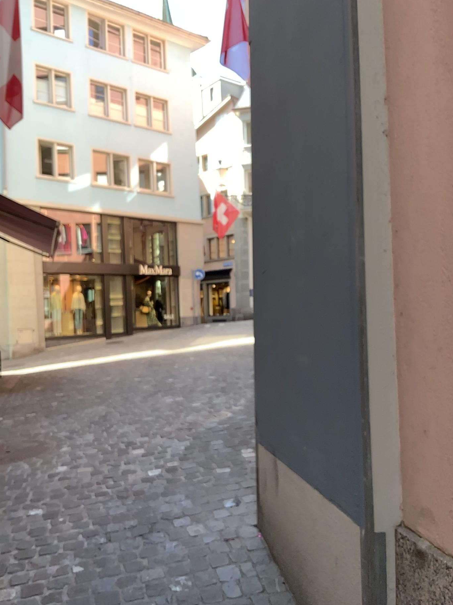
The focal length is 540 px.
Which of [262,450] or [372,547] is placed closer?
[372,547]

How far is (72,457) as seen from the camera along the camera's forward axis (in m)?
3.89

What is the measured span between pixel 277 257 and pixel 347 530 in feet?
3.47

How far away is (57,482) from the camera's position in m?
3.40

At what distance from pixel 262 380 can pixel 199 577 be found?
866 millimetres

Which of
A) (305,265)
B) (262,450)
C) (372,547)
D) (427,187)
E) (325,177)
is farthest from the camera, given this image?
(262,450)

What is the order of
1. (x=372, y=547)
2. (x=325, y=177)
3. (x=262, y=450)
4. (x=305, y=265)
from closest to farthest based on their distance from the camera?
(x=372, y=547), (x=325, y=177), (x=305, y=265), (x=262, y=450)

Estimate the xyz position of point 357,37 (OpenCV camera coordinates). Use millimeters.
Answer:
(380, -767, 1573)

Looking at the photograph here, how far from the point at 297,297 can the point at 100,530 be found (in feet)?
5.30

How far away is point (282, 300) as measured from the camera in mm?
2181

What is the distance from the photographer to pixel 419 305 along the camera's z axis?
1434 mm

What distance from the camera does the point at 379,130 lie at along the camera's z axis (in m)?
1.56

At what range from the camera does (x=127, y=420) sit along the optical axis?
4.88 meters

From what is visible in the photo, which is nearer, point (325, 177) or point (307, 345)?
point (325, 177)

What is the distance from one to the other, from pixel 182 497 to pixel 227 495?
0.25m

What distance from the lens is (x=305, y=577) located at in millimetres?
1980

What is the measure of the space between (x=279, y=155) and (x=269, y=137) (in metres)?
0.15

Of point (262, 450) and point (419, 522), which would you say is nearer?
point (419, 522)

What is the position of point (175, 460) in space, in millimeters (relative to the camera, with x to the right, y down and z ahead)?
(-349, 1071, 3657)

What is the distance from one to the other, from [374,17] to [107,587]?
7.48 feet

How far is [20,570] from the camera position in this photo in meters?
2.38

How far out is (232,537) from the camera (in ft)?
8.31

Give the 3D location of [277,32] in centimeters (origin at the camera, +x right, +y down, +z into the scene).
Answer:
(20, -106, 214)
